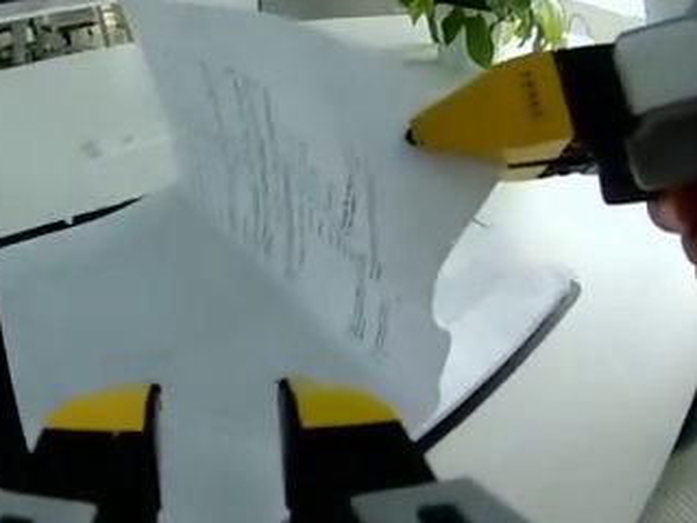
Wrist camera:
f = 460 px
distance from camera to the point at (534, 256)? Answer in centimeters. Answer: ~35.4 cm
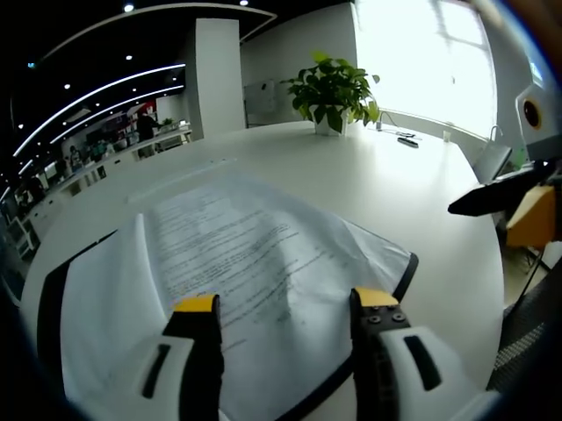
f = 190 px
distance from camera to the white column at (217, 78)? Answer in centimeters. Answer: ~208.0 cm
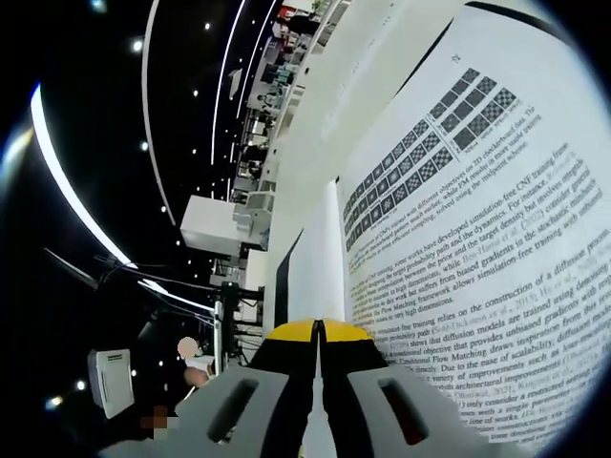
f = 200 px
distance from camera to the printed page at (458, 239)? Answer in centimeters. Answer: ~5.7 cm
